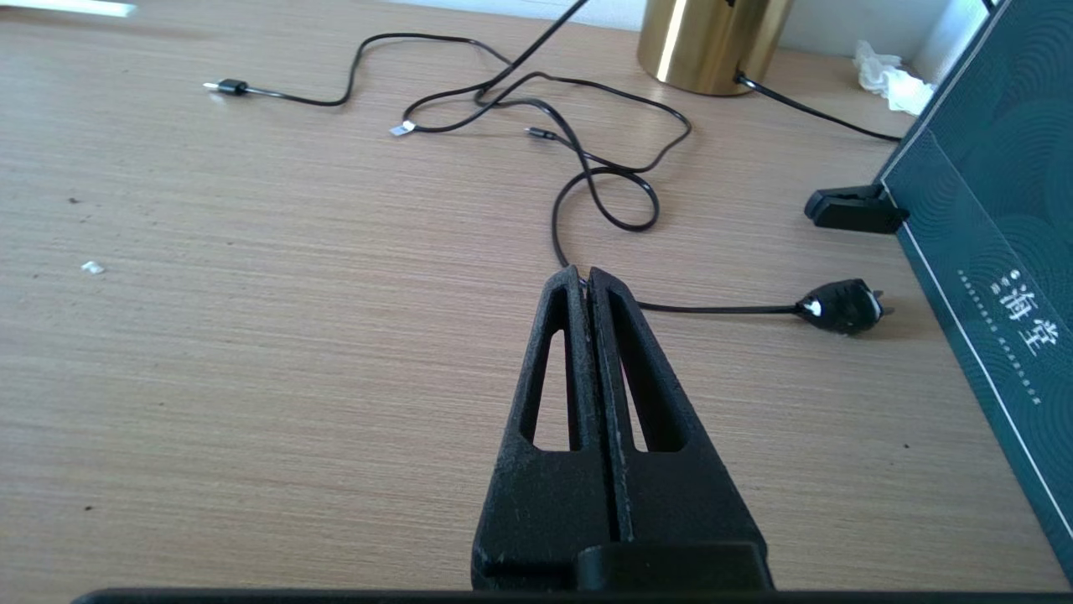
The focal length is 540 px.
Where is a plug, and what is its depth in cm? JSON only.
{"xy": [840, 307], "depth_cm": 30.1}
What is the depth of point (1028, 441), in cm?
25.8
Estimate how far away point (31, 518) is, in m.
0.216
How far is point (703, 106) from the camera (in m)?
0.461
